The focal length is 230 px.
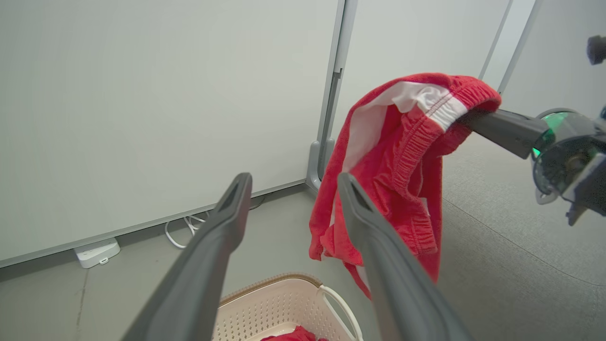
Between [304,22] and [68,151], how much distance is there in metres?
0.646

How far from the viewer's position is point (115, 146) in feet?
1.707

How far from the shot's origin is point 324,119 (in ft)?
2.780

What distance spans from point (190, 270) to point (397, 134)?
16.7 centimetres

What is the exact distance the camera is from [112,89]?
47.2cm

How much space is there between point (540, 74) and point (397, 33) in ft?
2.913

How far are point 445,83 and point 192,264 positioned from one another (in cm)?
18.0

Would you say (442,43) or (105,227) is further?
(442,43)

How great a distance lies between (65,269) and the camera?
1.865 ft

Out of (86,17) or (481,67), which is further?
(481,67)

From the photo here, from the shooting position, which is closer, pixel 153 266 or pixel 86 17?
pixel 86 17

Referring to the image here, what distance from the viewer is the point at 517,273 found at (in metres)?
0.332

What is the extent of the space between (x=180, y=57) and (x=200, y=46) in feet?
0.170

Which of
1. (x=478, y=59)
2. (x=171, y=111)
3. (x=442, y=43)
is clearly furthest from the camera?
(x=478, y=59)

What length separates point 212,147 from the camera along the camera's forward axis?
0.654m

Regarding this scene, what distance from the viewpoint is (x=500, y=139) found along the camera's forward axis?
165 millimetres

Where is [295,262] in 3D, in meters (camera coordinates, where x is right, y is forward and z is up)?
(-0.016, 0.677, -0.291)

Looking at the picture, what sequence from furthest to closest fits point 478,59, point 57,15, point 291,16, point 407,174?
point 478,59 → point 291,16 → point 57,15 → point 407,174

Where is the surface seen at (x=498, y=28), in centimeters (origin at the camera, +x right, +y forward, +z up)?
(107.2, 119.4, 73.1)

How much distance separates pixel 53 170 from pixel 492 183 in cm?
91.5

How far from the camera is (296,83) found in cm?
71.2

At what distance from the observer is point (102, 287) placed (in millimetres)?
545

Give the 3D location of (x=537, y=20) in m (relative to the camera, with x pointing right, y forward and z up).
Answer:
(1.160, 1.053, 0.702)
